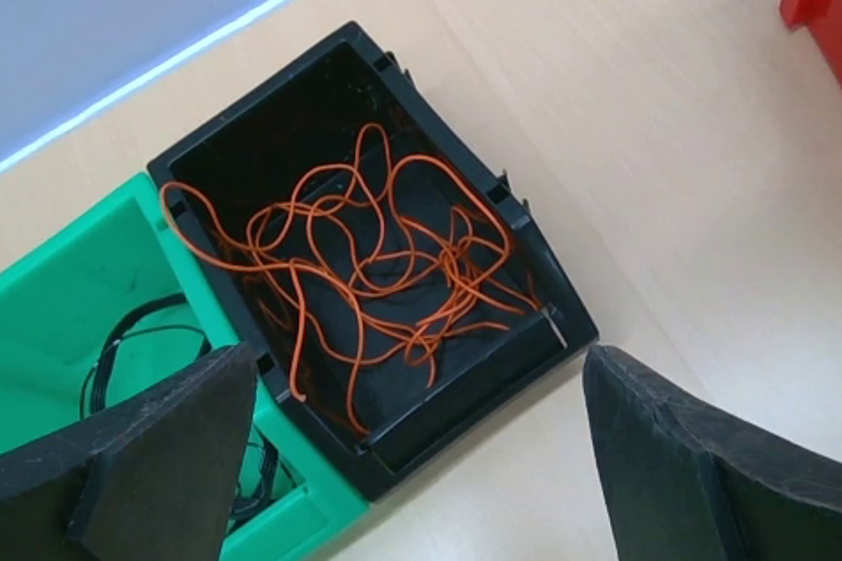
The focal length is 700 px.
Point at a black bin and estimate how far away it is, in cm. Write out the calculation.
Pixel: (229, 167)
Edges: (252, 92), (482, 416)
Apparent size = √((482 − 252)² + (416 − 92)²) = 397 px
Physical size ≈ 18.0 cm
Distance = focal length × physical size / apparent size = 700 × 18.0 / 397 = 31.7 cm
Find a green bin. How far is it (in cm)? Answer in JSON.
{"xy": [16, 344], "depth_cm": 33.9}
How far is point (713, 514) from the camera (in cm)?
7.9
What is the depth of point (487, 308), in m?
0.328
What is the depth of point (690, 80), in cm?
35.7
